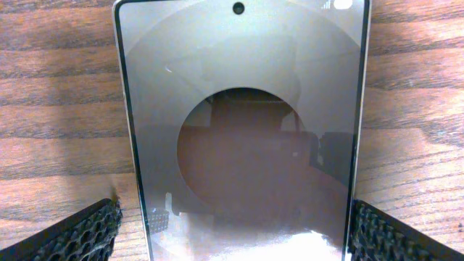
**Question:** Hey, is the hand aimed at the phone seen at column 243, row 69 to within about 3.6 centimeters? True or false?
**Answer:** false

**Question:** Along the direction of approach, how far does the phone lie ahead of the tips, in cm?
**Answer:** 1.0 centimeters

